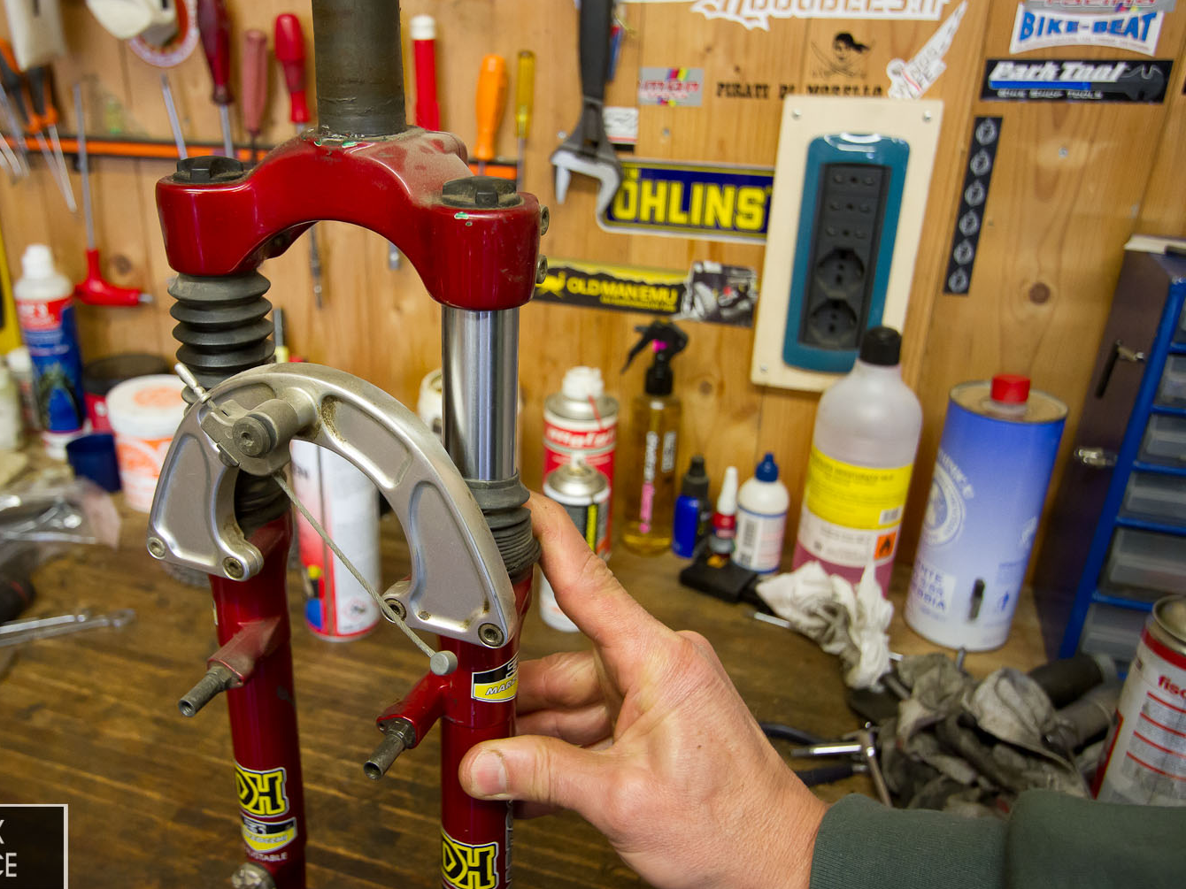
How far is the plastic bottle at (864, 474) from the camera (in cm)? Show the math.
Opposite edges: (889, 326), (837, 574)
Physical size ≈ 24.3 cm
Size in the image = √((889 − 837)² + (574 − 326)²) = 253 px
Focal length ≈ 930 px
Distance = focal length × physical size ÷ size in the image = 930 × 24.3 ÷ 253 = 89.3 cm
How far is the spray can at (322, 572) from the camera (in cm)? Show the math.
Opposite edges: (327, 449), (348, 641)
Physical size ≈ 18.4 cm
Size in the image = √((348 − 327)² + (641 − 449)²) = 193 px
Distance = focal length × physical size ÷ size in the image = 930 × 18.4 ÷ 193 = 88.7 cm
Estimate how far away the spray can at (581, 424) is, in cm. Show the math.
Opposite edges: (595, 367), (590, 465)
Physical size ≈ 10.0 cm
Size in the image = √((595 − 590)² + (465 − 367)²) = 98 px
Distance = focal length × physical size ÷ size in the image = 930 × 10.0 ÷ 98 = 94.9 cm
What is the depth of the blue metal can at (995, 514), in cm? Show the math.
Opposite edges: (1012, 373), (950, 648)
Physical size ≈ 25.9 cm
Size in the image = √((1012 − 950)² + (648 − 373)²) = 282 px
Distance = focal length × physical size ÷ size in the image = 930 × 25.9 ÷ 282 = 85.4 cm
